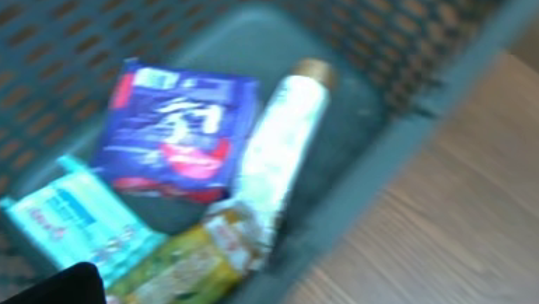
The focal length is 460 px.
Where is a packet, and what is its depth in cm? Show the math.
Position in the image: (184, 112)
Endpoints: (107, 122), (244, 144)
Apparent span = √((244 - 107)² + (144 - 122)²) = 139 px
True span ≈ 12.3 cm
Distance from the camera = focal length · true span / apparent span = 460 · 12.3 / 139 = 40.7 cm
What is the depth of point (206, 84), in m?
0.429
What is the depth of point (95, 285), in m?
0.092
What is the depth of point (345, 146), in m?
0.487
